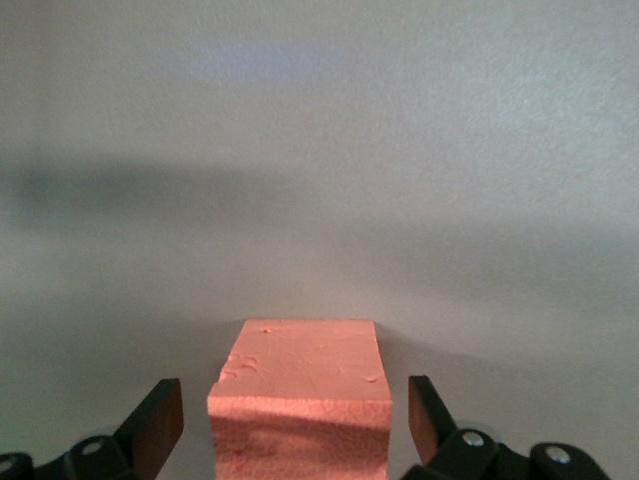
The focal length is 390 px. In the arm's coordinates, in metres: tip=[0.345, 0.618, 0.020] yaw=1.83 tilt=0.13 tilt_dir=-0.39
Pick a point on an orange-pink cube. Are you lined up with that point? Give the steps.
Orange-pink cube: pixel (300, 395)
Spot straight below the gripper: (296, 382)
Gap right in the image ≈ 0.007 m
Gap up in the image ≈ 0.018 m, ignoring height (the point only appears below the landing spot because of the viewpoint)
Image right, in the arm's axes = (cos(yaw), sin(yaw)) = (cos(1.83), sin(1.83)) = (-0.256, 0.967)
Image up, in the arm's axes = (-sin(yaw), cos(yaw)) = (-0.967, -0.256)
Move = gap right × image right + gap up × image up = 0.007 × (-0.256, 0.967) + 0.018 × (-0.967, -0.256) = (-0.019, 0.002) m
Goal = tip + move = (0.345, 0.618) + (-0.019, 0.002) = (0.326, 0.620) m
Length of the move = √((-0.019)² + 0.002²) = 0.019 m
Lined up (within 0.02 m)? 0.019 < 0.02, so yes
